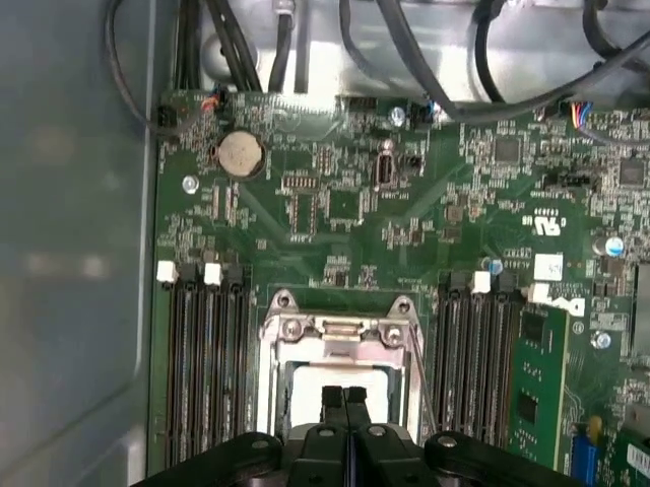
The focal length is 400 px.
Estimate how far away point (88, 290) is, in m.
0.144
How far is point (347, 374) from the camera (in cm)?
18.0
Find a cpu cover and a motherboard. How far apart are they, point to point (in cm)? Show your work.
Cpu cover: pixel (272, 355), depth ≈ 18.7 cm
Motherboard: pixel (335, 203), depth ≈ 18.7 cm
Gap across the image ≈ 7.6 cm
Depth gap = 18.7 − 18.7 = 0.0 cm
Total distance = √(gap across the image² + depth gap²) = √(7.6² + 0.0²) = 7.6 cm
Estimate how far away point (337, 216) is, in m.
0.187
